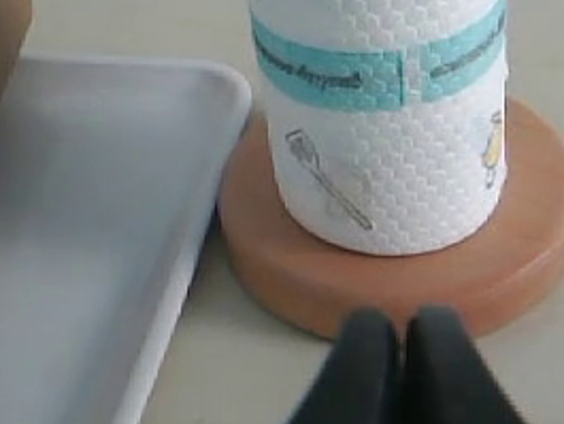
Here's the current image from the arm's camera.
Q: Compute the depth of the wooden holder located at column 396, row 267 in camera coordinates. I need it in inches.
A: 13.2 inches.
Q: Find how much deeper point column 205, row 384 is than point column 452, row 395 in this image. I need it in inches.
A: 9.5 inches.
Q: Does point column 133, row 69 lie farther from the camera than point column 28, row 333?
A: Yep.
Q: Report the depth value at the white tray located at column 75, row 322. I need it in inches.
A: 14.2 inches.
Q: Does point column 15, row 201 sit beyond the 20 inches mark from the camera?
A: Nope.
Q: Estimate the camera's range to point column 267, row 248. I need it in inches.
A: 13.8 inches.
Q: What depth does the camera see point column 339, row 3 at, in inches?
A: 10.3 inches.
